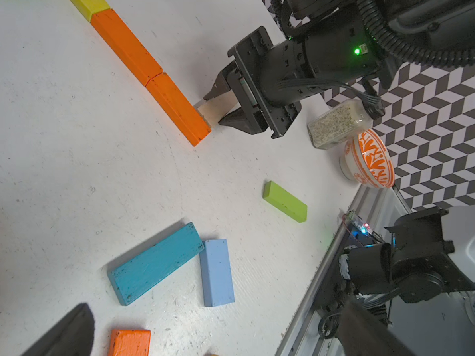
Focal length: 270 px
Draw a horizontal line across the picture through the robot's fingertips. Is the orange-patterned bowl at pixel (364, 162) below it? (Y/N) N.
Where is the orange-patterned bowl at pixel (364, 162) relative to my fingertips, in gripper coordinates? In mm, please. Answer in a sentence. Measured from the fingertips in the gripper's frame, the orange-patterned bowl at pixel (364, 162) lies 271 millimetres right, 123 millimetres down and 334 millimetres forward.
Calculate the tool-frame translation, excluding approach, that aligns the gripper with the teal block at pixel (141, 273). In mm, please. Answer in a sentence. To center the teal block at pixel (141, 273) on the tool axis, the gripper moves 54 millimetres left and 104 millimetres down.
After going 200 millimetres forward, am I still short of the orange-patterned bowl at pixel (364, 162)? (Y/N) Y.
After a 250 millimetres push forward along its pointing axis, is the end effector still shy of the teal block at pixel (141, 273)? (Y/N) N.
